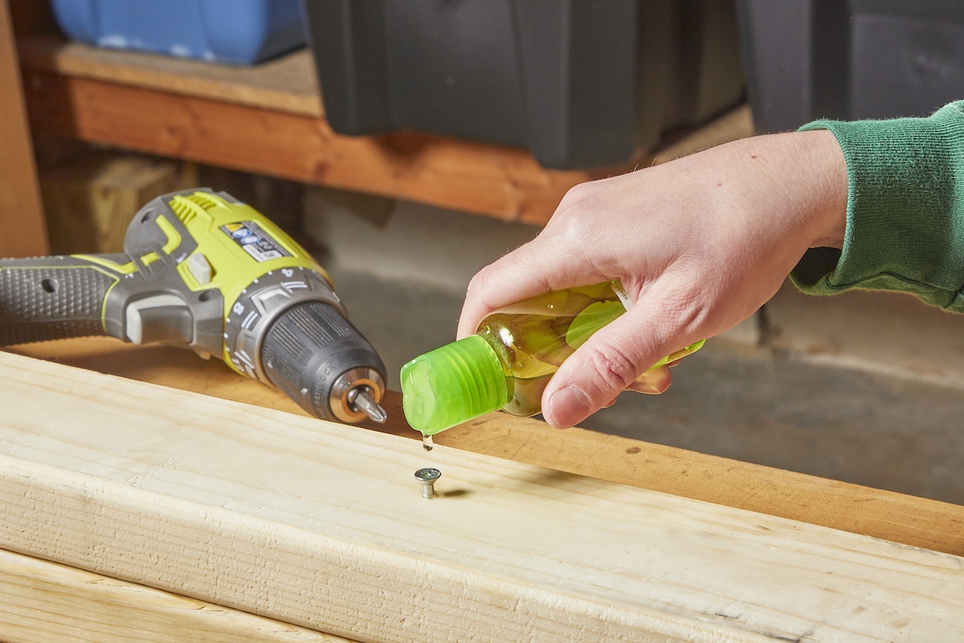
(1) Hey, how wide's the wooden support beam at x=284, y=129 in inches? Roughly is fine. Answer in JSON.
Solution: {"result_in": 3}
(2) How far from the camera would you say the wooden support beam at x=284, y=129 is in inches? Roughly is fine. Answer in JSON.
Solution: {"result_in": 32}
